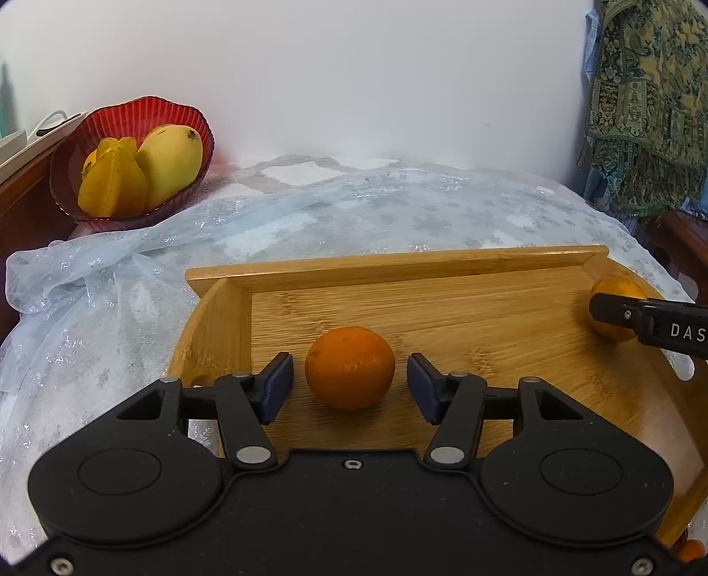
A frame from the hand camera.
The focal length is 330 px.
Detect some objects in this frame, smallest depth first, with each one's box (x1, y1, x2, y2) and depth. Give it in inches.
1. orange fruit: [305, 327, 395, 411], 5.4 in
2. orange fruit: [585, 275, 647, 343], 6.7 in
3. clear plastic tablecloth: [0, 157, 689, 562], 7.5 in
4. wooden tray: [169, 246, 708, 545], 8.2 in
5. yellow mango: [77, 153, 121, 218], 9.6 in
6. yellow mango: [135, 125, 203, 210], 11.0 in

